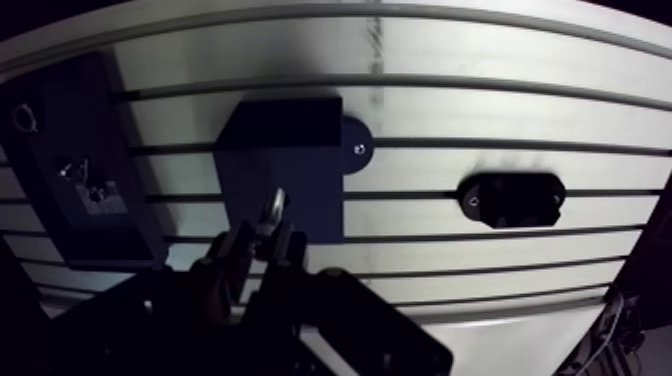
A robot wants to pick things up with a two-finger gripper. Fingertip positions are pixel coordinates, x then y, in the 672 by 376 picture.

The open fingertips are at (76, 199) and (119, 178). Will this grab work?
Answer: Yes

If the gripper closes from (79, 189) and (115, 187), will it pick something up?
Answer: Yes

